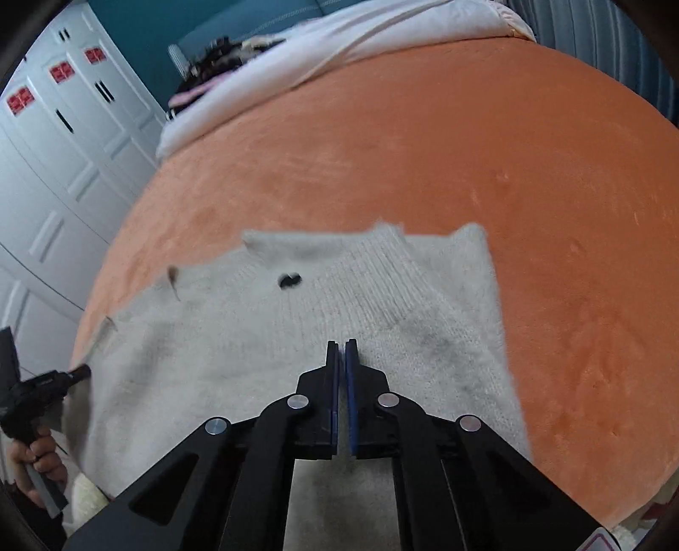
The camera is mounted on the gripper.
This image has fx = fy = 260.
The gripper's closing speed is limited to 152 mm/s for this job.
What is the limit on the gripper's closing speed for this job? The gripper's closing speed is limited to 152 mm/s.
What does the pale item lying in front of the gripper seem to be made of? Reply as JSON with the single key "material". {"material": "knitted fabric"}
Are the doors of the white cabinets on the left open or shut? The white cabinet doors are shut.
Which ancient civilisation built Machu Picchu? The Inca
what depth is the spot at pixel [304, 260] at 211 millimeters.
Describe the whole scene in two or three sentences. A black two-jaw gripper points down at a light grey-beige knit garment spread on an orange bed cover. A hand holding another black device shows at the left edge. White cabinets with red decorations, a teal wall and a white cover with some clothes are in the background.
